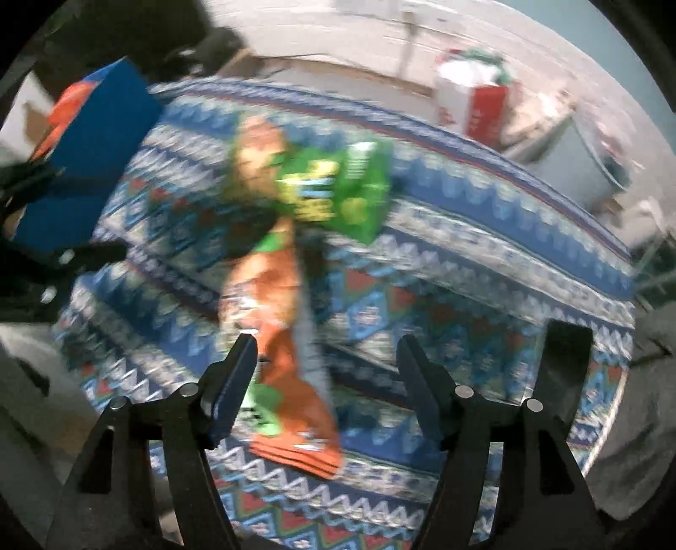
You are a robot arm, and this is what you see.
Determine whether the spot at pixel (228, 402) is positioned at a distance of less than 0.1 metres from the camera.
Answer: yes
Ranking the spot at pixel (472, 411) and the spot at pixel (267, 282) by distance from the camera, which comes out farther?
Answer: spot at pixel (267, 282)
Is the spot at pixel (164, 281) nearer to the camera than the spot at pixel (482, 334), or the other way round?
Answer: spot at pixel (482, 334)
Can you tell how far the spot at pixel (373, 127) is from the camera, in meters? Just the number.
Answer: 0.217
